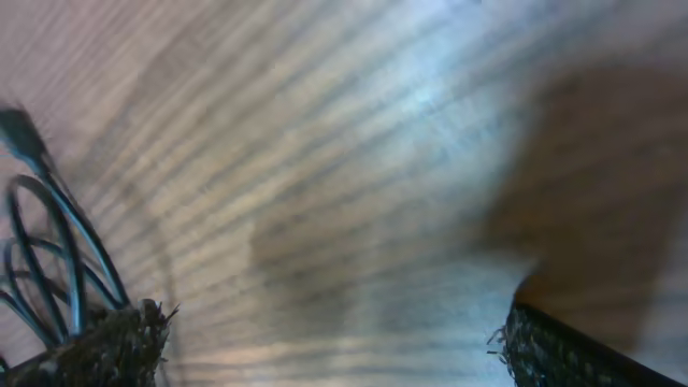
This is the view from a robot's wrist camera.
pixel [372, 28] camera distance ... 9.3 cm
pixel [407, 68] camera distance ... 9.2 cm
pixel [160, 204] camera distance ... 14.8 cm
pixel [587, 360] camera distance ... 6.7 cm
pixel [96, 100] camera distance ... 14.9 cm
